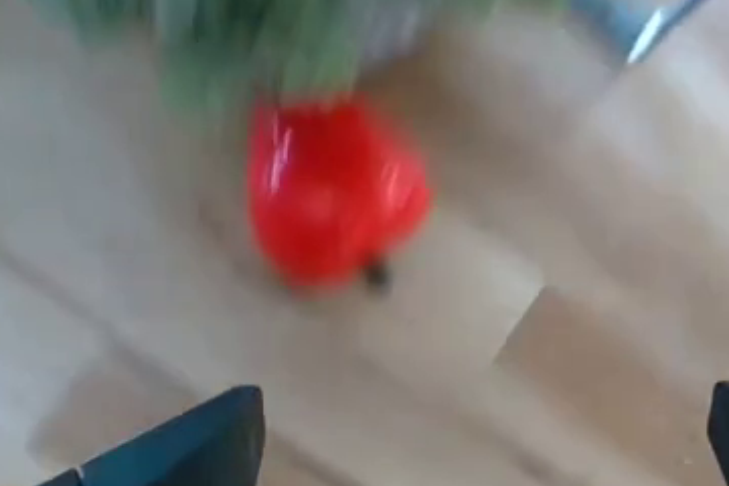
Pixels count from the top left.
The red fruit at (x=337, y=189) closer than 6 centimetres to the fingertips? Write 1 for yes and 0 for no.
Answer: 0
